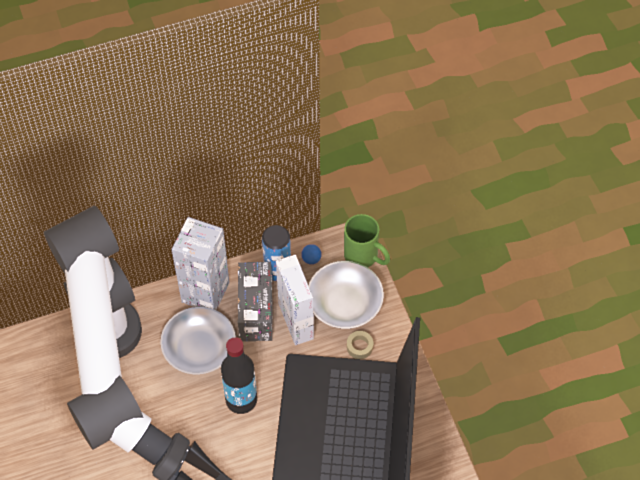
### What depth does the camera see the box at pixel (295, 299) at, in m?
approx. 2.65 m

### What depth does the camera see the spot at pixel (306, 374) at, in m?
approx. 2.75 m

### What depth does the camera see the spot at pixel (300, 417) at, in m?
approx. 2.71 m

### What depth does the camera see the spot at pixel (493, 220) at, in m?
approx. 3.77 m

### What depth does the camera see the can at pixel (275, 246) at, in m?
approx. 2.75 m

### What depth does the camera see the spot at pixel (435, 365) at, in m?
approx. 3.57 m

